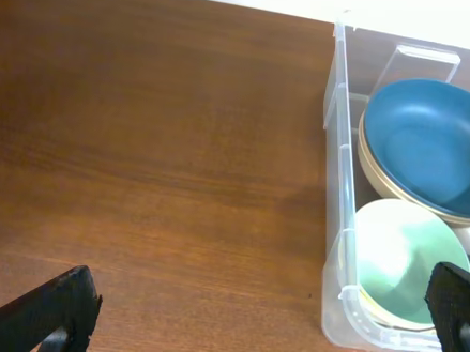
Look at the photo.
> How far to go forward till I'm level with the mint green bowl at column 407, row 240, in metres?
0.222 m forward.
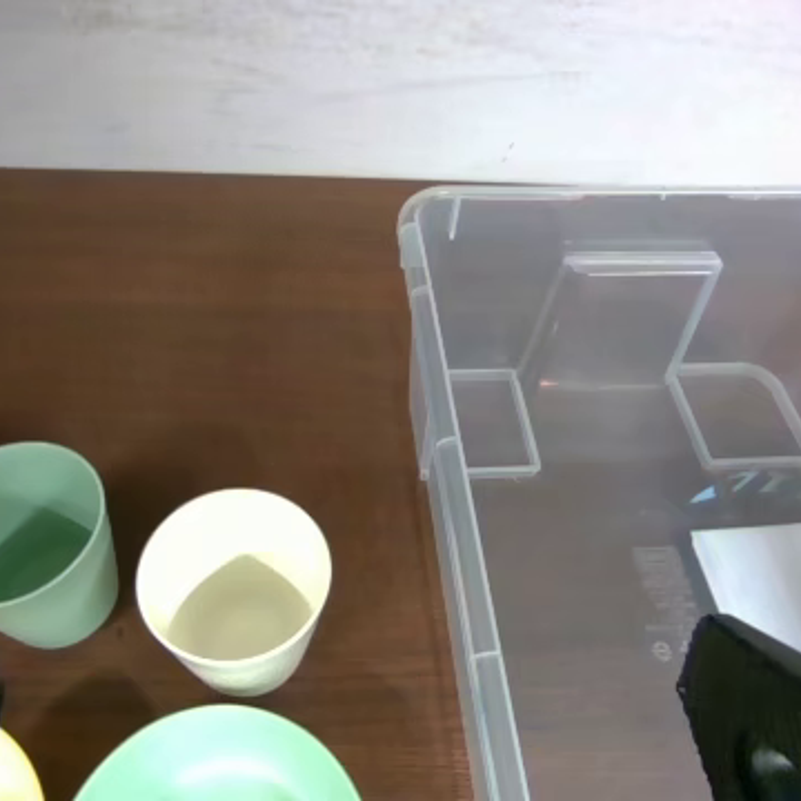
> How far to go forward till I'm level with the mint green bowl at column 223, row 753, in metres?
0.140 m forward.
